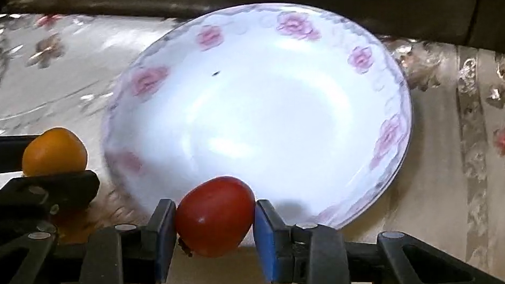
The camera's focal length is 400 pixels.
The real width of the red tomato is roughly 30 millimeters.
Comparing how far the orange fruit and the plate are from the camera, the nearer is the orange fruit.
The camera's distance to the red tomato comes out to 131 millimeters.
